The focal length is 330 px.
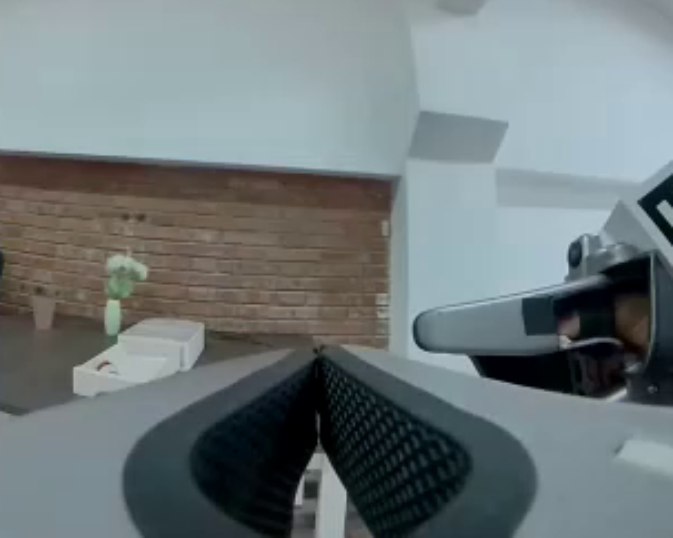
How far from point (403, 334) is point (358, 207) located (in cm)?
56.9

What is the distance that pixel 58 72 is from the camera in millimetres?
1059

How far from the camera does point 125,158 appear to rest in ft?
3.860

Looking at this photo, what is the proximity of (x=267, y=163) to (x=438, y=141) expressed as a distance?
0.697 meters

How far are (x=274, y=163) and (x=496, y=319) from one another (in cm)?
122.1

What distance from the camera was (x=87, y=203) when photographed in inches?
49.64

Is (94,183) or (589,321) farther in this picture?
(94,183)

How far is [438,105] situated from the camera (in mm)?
1138

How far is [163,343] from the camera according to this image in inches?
35.07

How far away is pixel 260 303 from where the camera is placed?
1425 mm

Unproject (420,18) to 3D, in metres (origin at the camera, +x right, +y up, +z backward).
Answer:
(0.373, 1.019, -1.121)

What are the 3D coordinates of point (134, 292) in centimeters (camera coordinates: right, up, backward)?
(-85.1, -13.4, -132.8)

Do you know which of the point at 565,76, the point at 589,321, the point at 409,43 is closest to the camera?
the point at 589,321

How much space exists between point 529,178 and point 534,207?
19.6 centimetres

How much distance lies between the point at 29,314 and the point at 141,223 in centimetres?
65.2

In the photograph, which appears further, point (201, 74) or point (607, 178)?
point (607, 178)

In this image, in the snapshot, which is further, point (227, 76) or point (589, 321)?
point (227, 76)

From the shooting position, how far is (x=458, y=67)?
115.0 centimetres

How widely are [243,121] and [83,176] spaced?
79.5cm

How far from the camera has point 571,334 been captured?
153 mm

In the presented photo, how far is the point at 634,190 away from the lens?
65.33 inches

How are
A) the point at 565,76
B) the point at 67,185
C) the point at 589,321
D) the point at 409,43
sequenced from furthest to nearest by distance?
the point at 565,76
the point at 67,185
the point at 409,43
the point at 589,321

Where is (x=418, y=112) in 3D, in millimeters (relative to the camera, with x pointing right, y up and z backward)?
(316, 572, -1139)
